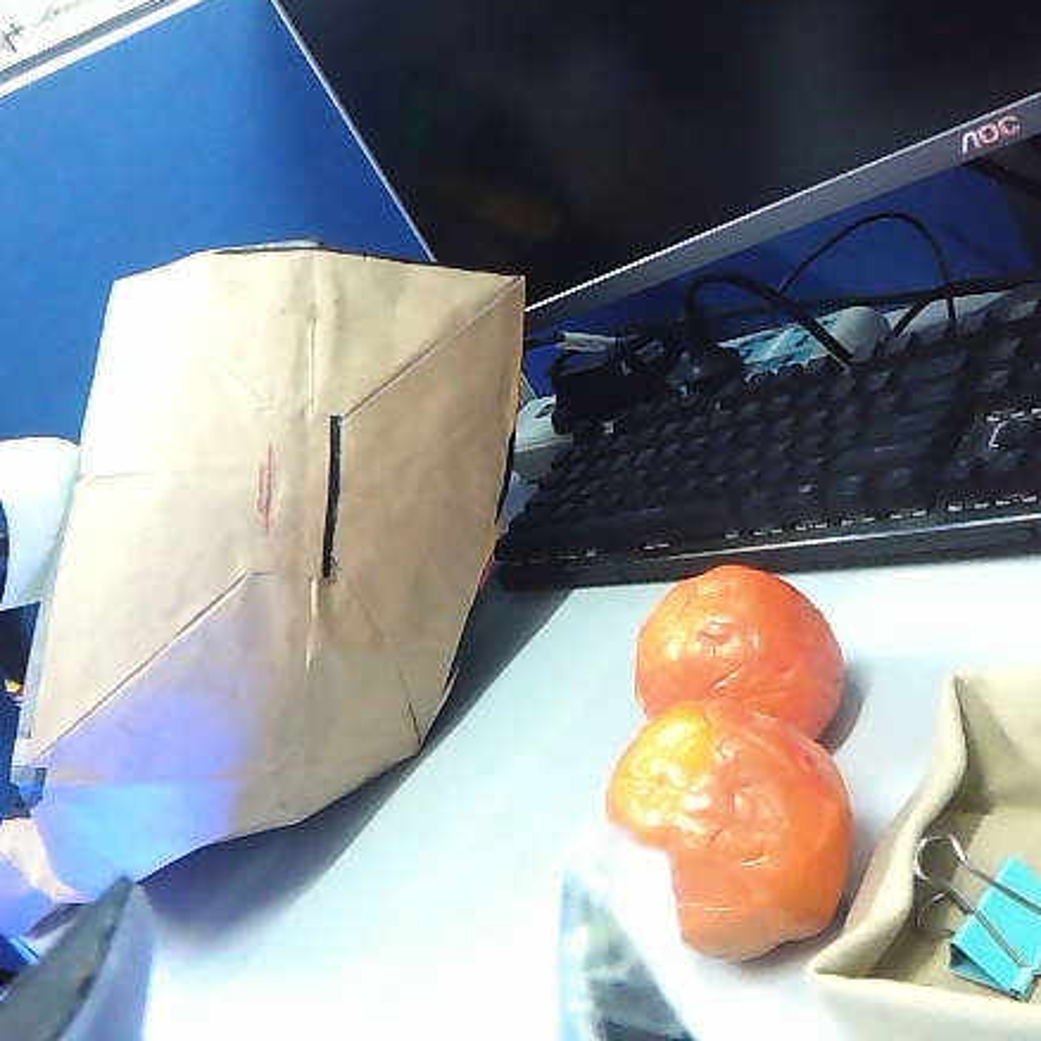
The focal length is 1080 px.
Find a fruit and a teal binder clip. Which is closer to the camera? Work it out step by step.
Fruit: pixel (730, 635), depth ≈ 38.7 cm
Teal binder clip: pixel (1011, 935), depth ≈ 28.5 cm
Compare the depths: 28.5 < 38.7
Closer to the camera: teal binder clip
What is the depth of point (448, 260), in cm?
66.3
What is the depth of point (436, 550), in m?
0.544
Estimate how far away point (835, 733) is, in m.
0.408
